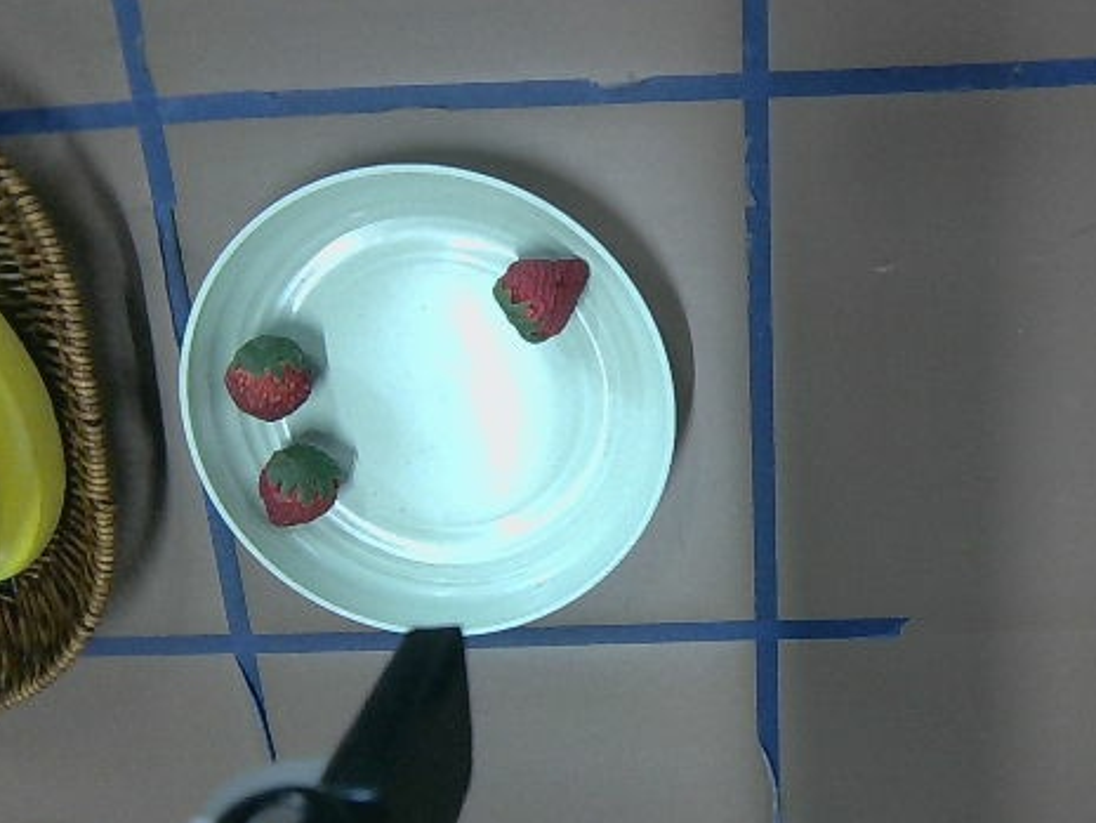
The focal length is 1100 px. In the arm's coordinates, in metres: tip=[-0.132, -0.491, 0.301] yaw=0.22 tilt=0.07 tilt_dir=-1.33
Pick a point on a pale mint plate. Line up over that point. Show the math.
Pale mint plate: pixel (505, 461)
Going straight down, the gripper lands at: (758, 281)
Offset right in the image ~ -0.107 m
Offset up in the image ~ -0.074 m
Image right, in the arm's axes = (cos(yaw), sin(yaw)) = (cos(0.22), sin(0.22)) = (0.976, 0.218)
Image up, in the arm's axes = (-sin(yaw), cos(yaw)) = (-0.218, 0.976)
Move = offset right * image right + offset up * image up = -0.107 * (0.976, 0.218) + (-0.074) * (-0.218, 0.976) = (-0.088, -0.096) m
New position = tip + move = (-0.132, -0.491) + (-0.088, -0.096) = (-0.220, -0.587) m
Length of the move = sqrt((-0.088)**2 + (-0.096)**2) = 0.130 m
Lined up to begin with (within 0.02 m)? 0.130 >= 0.02, so no
